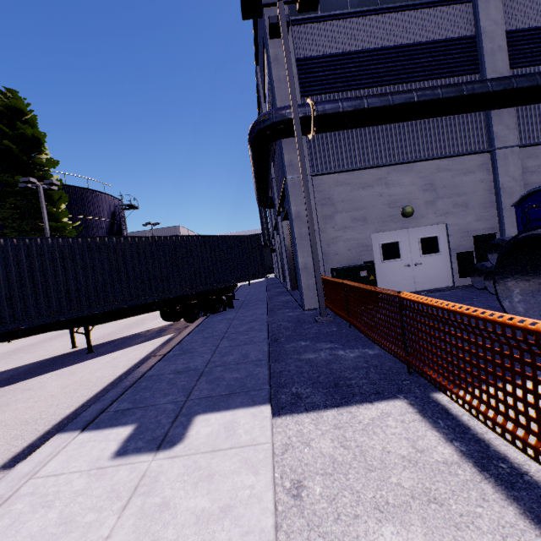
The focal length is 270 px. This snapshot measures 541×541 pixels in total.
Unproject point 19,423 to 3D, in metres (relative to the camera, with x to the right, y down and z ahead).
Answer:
(-4.33, 2.62, 4.65)

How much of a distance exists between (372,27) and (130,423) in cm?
1435

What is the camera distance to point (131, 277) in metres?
9.48

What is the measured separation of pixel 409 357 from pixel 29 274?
940 centimetres

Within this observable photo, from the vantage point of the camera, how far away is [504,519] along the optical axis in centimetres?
188

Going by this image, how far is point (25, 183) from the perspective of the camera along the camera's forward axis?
1905 cm

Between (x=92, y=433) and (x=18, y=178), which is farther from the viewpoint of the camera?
(x=18, y=178)

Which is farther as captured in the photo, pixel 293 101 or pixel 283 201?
pixel 283 201

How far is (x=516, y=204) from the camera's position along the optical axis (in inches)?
293

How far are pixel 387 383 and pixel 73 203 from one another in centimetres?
3158

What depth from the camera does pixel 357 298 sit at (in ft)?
20.6

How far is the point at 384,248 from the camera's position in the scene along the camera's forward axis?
10641 mm

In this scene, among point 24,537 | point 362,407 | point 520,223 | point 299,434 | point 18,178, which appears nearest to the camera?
point 24,537

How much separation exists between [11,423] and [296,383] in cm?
496

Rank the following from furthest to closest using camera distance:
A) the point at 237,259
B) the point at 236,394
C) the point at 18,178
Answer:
the point at 18,178 → the point at 237,259 → the point at 236,394

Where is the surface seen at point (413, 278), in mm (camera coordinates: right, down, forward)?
(5653, 317, 10672)

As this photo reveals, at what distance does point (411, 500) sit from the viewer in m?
2.11

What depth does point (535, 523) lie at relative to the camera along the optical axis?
1821mm

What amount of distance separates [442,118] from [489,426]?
11685mm

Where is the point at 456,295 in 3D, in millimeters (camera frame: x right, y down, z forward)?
(6412, 858, 9305)

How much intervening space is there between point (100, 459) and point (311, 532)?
2350 mm

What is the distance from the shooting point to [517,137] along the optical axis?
10508 millimetres

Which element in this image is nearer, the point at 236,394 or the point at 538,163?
the point at 236,394
